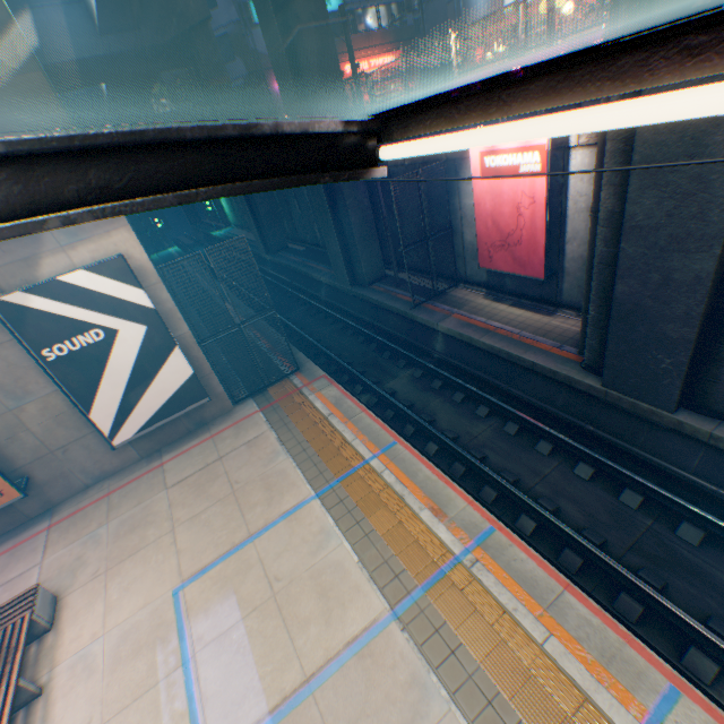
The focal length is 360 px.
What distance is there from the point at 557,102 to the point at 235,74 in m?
35.3

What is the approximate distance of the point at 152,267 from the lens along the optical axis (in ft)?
30.8

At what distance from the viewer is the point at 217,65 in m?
22.7

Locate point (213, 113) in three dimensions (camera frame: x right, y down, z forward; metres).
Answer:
(-9.93, -16.57, 24.16)

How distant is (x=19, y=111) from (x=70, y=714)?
1103 cm

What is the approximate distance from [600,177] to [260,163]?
27.4 ft

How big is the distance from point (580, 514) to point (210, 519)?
8.23 metres

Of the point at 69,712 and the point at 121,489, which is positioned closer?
the point at 69,712

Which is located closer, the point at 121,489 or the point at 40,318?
the point at 40,318

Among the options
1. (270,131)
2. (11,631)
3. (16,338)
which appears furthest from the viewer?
(16,338)

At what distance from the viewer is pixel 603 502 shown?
25.6 ft

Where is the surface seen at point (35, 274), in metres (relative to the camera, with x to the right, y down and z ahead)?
(-7.44, -2.00, 8.25)

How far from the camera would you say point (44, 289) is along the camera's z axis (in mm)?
7758

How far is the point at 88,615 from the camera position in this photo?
720cm

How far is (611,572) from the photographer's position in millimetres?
6598

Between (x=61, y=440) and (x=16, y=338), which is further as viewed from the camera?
(x=61, y=440)

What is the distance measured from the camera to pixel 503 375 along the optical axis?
11430 mm

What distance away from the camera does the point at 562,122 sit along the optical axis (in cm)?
134

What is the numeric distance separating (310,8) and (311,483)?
16.0 meters

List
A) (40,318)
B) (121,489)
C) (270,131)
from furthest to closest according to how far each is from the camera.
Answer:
(121,489) > (40,318) > (270,131)

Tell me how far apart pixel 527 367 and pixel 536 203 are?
466cm

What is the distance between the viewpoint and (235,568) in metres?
7.27

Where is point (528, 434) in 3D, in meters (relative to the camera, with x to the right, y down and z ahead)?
(4.50, 1.97, 9.77)
